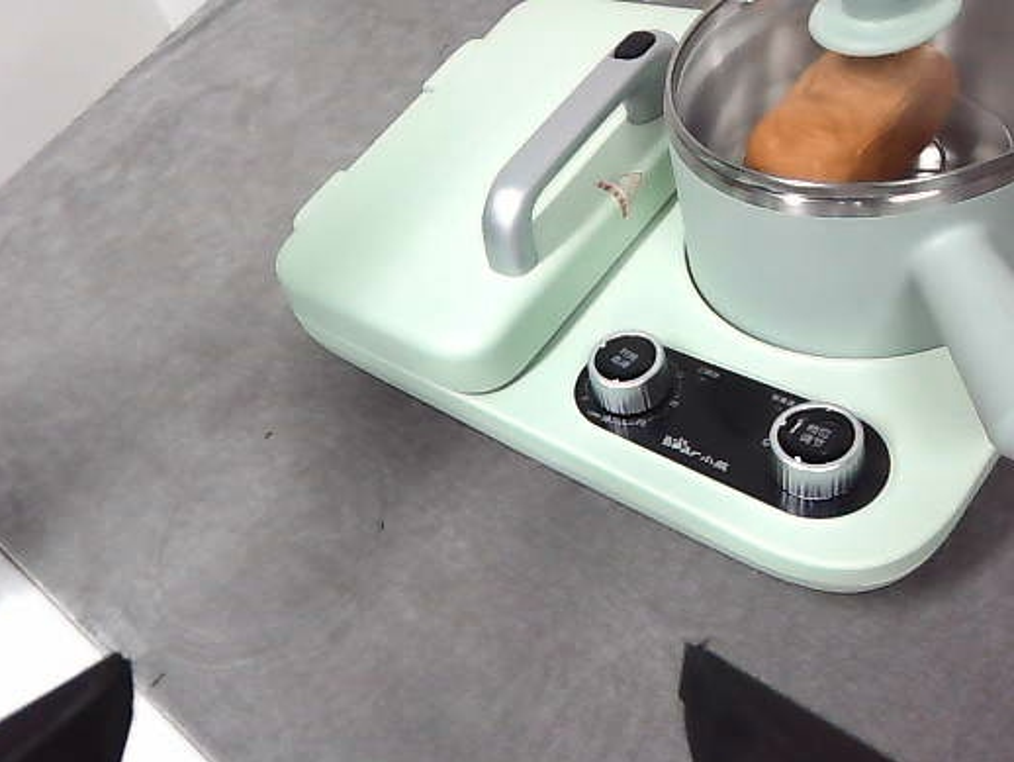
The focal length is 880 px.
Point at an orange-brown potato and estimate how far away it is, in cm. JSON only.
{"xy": [854, 122], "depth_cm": 33.6}
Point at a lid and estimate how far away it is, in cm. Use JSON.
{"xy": [419, 263], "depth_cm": 44.8}
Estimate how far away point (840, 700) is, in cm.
35.3
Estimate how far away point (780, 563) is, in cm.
34.1
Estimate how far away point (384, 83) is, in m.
0.721
